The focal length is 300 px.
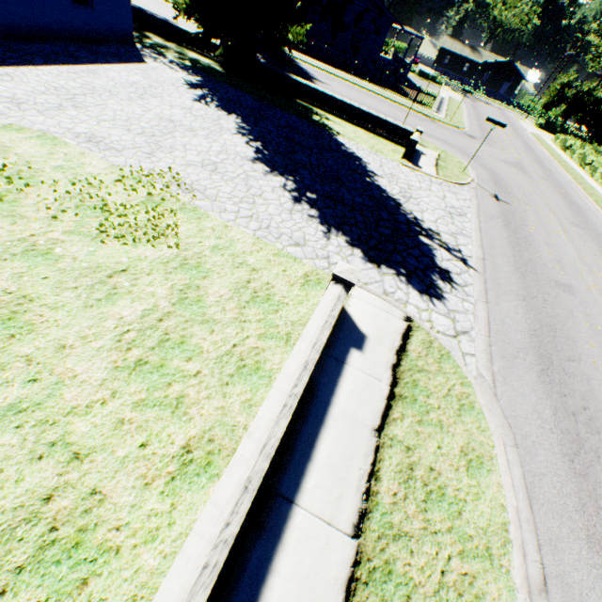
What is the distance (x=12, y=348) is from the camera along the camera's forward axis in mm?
3857

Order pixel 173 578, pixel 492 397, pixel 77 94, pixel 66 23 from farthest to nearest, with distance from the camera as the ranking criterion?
1. pixel 66 23
2. pixel 77 94
3. pixel 492 397
4. pixel 173 578

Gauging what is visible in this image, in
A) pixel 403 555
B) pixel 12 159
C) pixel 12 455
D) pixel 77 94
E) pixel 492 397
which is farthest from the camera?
pixel 77 94

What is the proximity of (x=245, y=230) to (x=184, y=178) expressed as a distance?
8.05 ft

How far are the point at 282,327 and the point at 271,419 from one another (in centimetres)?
220

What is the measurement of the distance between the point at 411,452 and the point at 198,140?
10191 millimetres

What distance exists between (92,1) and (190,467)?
19116 mm

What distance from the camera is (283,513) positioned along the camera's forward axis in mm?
3400

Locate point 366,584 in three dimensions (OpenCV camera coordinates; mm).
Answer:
(689, 2990, 3174)

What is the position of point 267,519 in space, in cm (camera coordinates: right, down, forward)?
(-37, 241, 332)

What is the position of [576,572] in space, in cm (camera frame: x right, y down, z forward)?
(362, 357, 396)

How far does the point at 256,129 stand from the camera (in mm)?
11719

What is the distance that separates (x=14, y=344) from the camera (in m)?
3.89

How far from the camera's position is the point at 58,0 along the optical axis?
1185 cm

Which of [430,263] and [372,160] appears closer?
[430,263]

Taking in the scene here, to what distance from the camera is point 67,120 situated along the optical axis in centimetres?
809

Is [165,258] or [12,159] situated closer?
[165,258]

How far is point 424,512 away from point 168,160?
9394 mm

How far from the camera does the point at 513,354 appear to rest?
668 cm

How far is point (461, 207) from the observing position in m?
12.2

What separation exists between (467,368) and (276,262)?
4.45m

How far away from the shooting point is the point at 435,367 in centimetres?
561

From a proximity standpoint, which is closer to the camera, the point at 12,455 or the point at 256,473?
the point at 256,473
